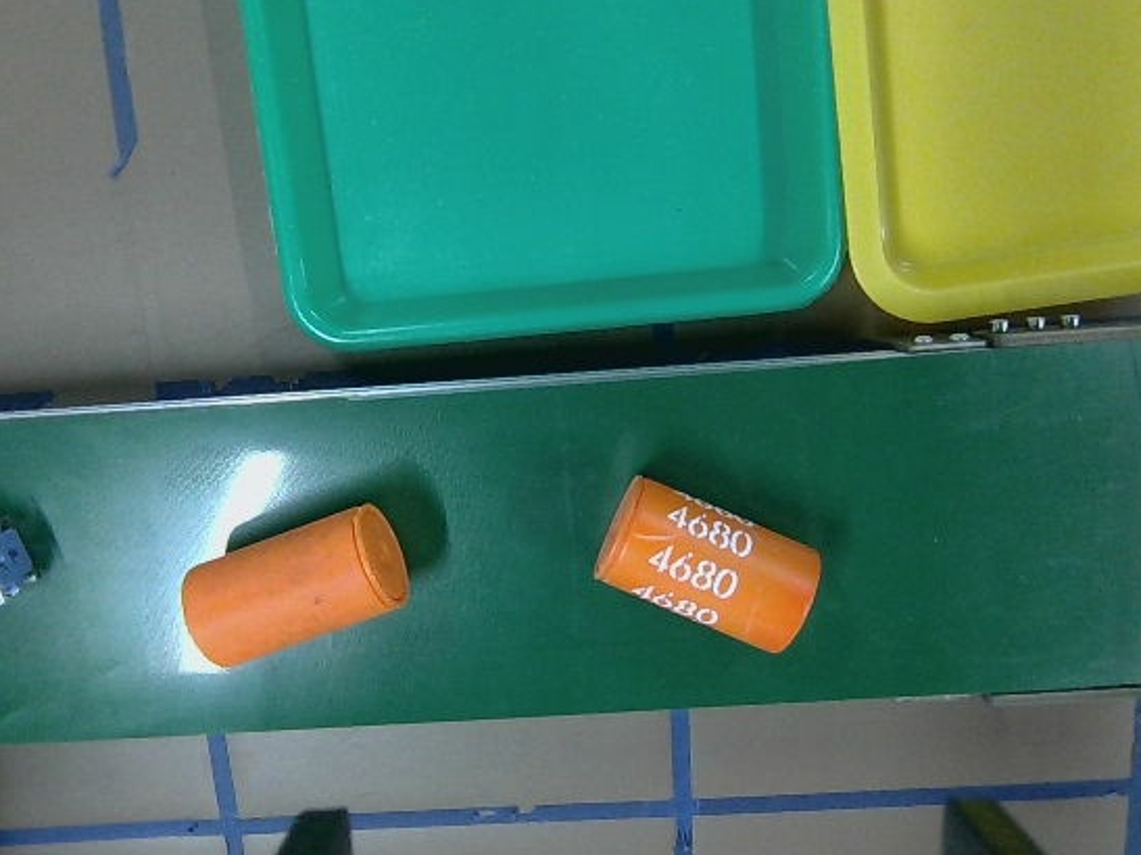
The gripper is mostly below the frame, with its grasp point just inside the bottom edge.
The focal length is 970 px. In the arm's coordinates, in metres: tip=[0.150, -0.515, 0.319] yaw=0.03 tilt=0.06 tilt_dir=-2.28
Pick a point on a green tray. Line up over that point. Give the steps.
Green tray: at (530, 153)
Where the gripper would land: (622, 532)
Offset right in the image: about -0.039 m
Offset up in the image: about 0.160 m
Image right, in the arm's axes = (cos(yaw), sin(yaw)) = (cos(0.03), sin(0.03)) = (1.000, 0.030)
Image up, in the arm's axes = (-sin(yaw), cos(yaw)) = (-0.030, 1.000)
Move = offset right * image right + offset up * image up = -0.039 * (1.000, 0.030) + 0.160 * (-0.030, 1.000) = (-0.044, 0.159) m
Target = tip + move = (0.150, -0.515) + (-0.044, 0.159) = (0.106, -0.356) m
Length of the move = sqrt((-0.044)^2 + 0.159^2) = 0.165 m
Lined up before moving (within 0.02 m)? 0.165 >= 0.02, so no
